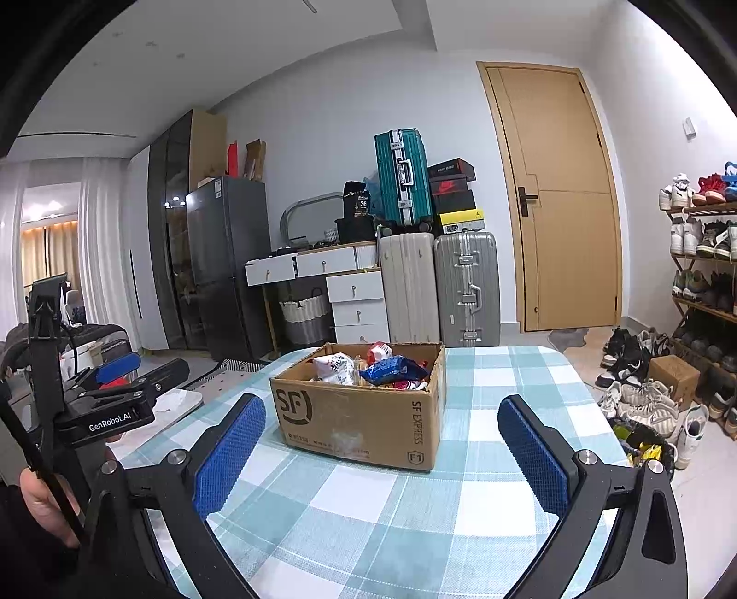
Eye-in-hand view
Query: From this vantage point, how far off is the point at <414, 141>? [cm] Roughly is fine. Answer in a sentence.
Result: From the lens, the point at <414, 141> is about 161 centimetres away.
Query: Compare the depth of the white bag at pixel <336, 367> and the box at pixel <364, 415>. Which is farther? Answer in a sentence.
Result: Of the white bag at pixel <336, 367> and the box at pixel <364, 415>, the one sitting further away is the white bag.
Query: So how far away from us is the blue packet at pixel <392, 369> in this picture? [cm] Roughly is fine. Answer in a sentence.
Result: The camera is separated from the blue packet at pixel <392, 369> by 37 centimetres.
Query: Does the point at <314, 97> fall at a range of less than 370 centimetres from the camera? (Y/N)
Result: Y
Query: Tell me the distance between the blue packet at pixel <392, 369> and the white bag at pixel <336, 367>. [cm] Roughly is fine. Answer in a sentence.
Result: The Euclidean distance from the blue packet at pixel <392, 369> to the white bag at pixel <336, 367> measures 9 centimetres.
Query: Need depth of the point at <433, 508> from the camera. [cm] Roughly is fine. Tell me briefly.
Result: The depth of the point at <433, 508> is 26 centimetres.
